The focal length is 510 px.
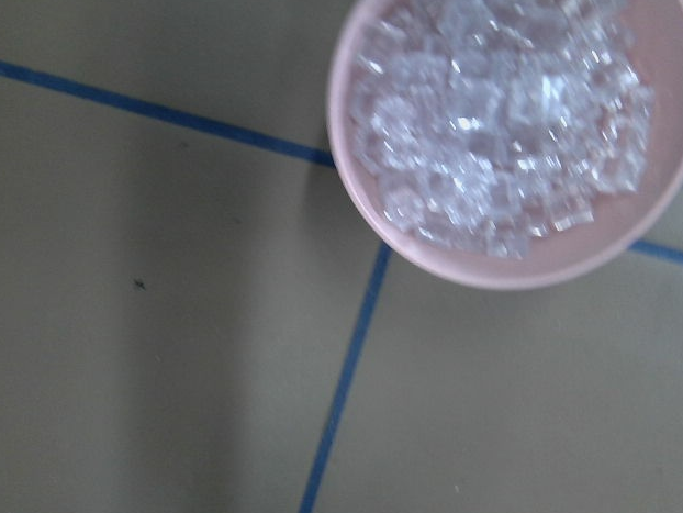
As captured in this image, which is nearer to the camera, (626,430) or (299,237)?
(299,237)

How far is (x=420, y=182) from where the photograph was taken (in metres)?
0.311

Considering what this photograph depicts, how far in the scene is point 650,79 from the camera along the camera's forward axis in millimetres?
294

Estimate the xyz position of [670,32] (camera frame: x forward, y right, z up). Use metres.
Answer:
(0.282, 0.184, 0.125)

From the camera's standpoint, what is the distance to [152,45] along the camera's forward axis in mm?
347

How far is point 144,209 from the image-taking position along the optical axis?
366mm

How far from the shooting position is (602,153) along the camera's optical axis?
1.003ft

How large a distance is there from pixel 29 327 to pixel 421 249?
295 millimetres

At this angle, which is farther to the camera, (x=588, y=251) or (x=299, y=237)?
(x=299, y=237)

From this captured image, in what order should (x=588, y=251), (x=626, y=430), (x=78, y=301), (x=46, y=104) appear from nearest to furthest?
(x=588, y=251)
(x=46, y=104)
(x=78, y=301)
(x=626, y=430)

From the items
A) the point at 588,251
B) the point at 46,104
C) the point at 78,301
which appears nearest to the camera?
the point at 588,251

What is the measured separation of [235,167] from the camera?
363 mm

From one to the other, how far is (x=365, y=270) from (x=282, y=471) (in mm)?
174

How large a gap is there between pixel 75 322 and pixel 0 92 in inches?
6.66

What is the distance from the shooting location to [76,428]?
39.1cm

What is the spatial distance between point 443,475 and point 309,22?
0.356m

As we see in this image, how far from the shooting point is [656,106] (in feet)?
0.971

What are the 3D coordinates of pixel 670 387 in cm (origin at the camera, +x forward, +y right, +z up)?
(40.1, 26.0, -10.3)

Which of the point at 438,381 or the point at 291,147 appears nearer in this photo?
the point at 291,147

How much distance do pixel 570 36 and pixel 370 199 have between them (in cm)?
14.8

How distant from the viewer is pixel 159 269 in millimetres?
373

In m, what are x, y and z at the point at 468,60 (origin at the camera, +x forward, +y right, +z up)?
(0.294, 0.073, 0.113)
